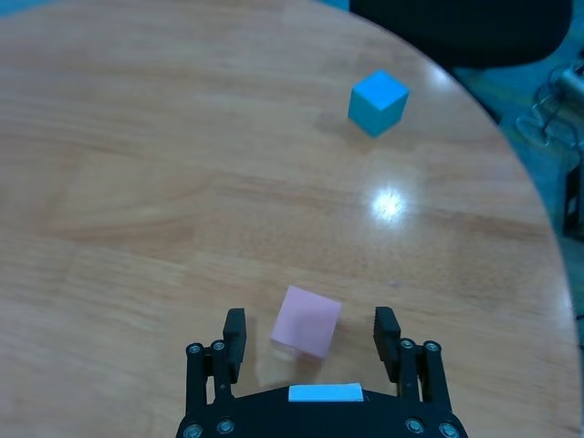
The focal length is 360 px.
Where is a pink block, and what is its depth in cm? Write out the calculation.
Pixel: (307, 319)
Opposite edges: (296, 351), (315, 293)
Size in the image = √((315 - 296)² + (351 - 293)²) = 61 px
Physical size ≈ 3.0 cm
Distance = focal length × physical size / size in the image = 360 × 3.0 / 61 = 17.7 cm
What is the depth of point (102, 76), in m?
0.32
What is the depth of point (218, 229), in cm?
24.4
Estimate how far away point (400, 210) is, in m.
0.25
